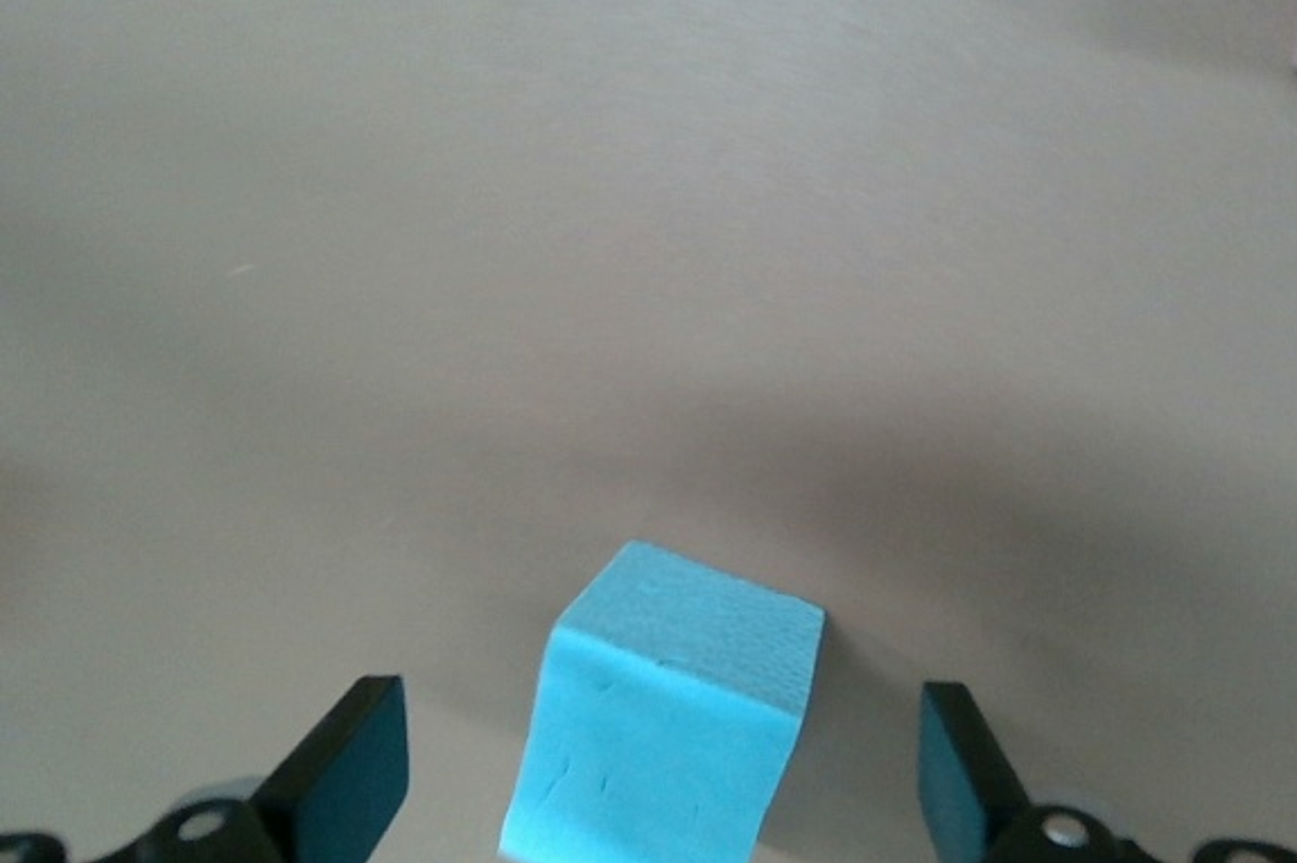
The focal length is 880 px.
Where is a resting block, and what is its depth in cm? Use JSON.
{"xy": [674, 683], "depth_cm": 19.8}
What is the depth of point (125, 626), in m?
0.298
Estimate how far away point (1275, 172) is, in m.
0.214
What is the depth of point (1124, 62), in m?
0.216
